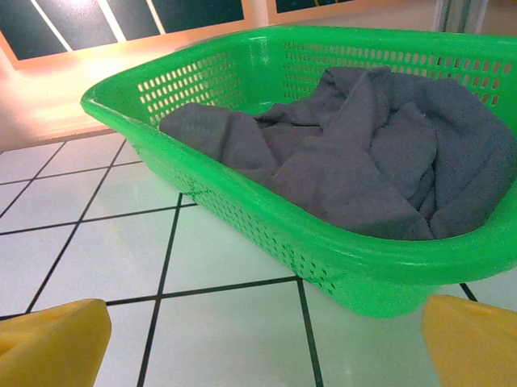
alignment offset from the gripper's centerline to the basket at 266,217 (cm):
right 0.1, up 0.3
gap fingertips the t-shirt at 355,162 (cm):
16.0
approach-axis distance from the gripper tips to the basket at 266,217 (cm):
5.0
